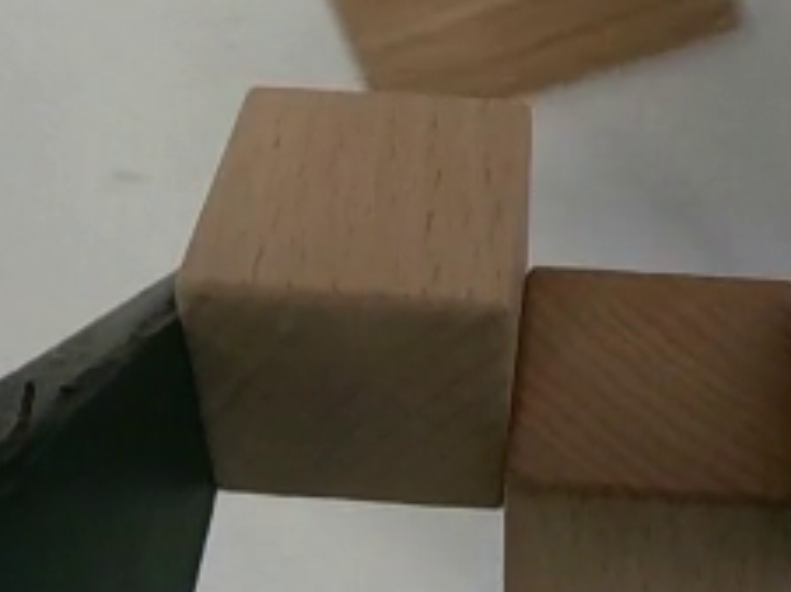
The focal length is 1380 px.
Which direction, right or left, would a robot push the wood block at (x=351, y=271) to get it to the cube at (x=663, y=446)?
A: right
B: left
A
Down or up: in the picture, where is the cube at (x=663, y=446) compared with the wood block at (x=351, y=271)?
A: up
B: down
B
Check this for me: is the wood block at (x=351, y=271) wider than 51mm?
A: Yes
B: No
B
